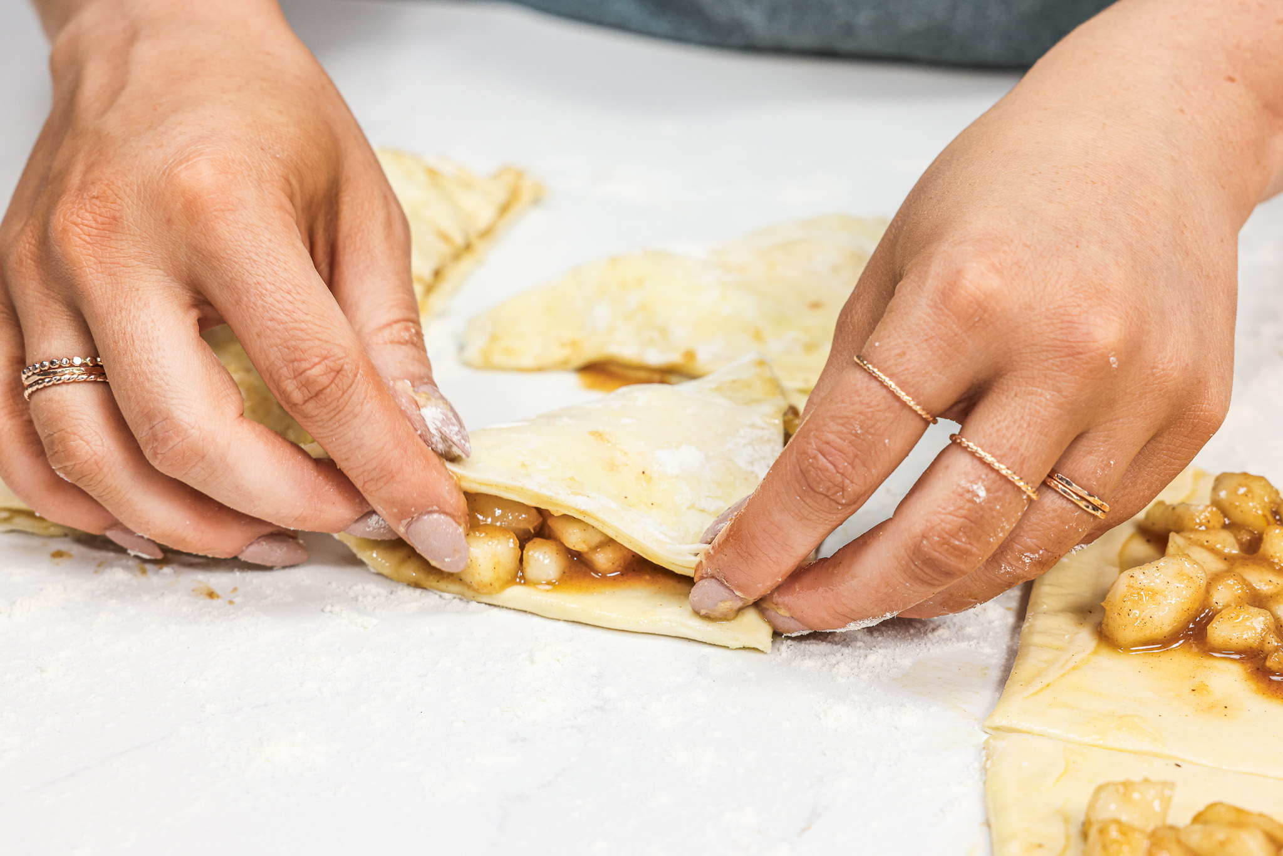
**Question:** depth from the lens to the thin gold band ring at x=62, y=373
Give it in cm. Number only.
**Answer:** 26.8

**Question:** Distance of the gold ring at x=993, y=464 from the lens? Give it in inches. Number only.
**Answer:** 9.2

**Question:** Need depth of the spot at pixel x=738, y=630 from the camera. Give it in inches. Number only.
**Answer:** 10.7

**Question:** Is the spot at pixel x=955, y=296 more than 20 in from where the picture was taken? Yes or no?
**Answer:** no

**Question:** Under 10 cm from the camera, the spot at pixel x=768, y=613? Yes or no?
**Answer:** no

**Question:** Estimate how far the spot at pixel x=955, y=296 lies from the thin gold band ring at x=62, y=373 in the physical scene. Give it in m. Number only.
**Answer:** 0.175

